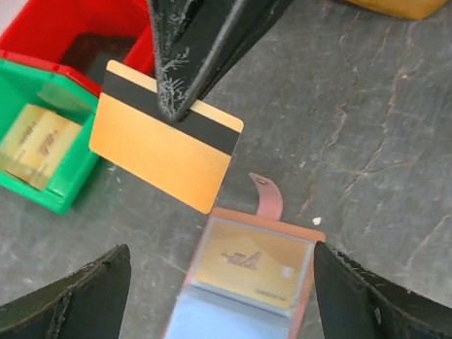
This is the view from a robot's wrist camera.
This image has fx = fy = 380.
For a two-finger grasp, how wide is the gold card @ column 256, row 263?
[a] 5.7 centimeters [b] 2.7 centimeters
a
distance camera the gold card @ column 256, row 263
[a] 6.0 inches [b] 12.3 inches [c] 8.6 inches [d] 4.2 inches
b
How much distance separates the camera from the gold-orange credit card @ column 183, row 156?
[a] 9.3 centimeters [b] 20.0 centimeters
b
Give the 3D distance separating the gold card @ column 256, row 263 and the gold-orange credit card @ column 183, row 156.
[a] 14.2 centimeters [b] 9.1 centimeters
a
